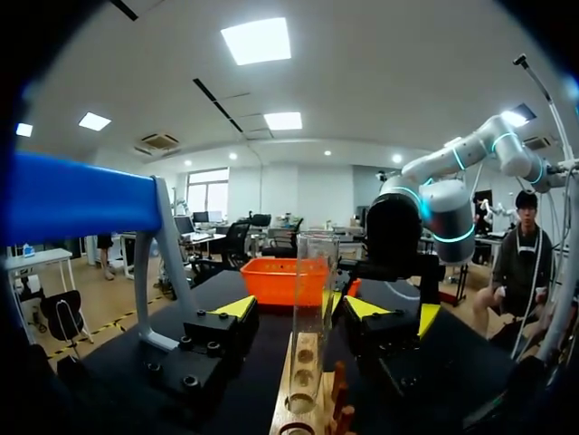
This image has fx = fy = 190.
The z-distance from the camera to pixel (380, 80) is 1.7 m.
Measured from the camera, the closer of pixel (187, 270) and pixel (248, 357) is pixel (248, 357).
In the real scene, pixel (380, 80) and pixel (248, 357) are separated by 2.7 m, point to point.
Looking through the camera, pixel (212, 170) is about 5.4 m away.
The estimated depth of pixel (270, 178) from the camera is 5.3 m.
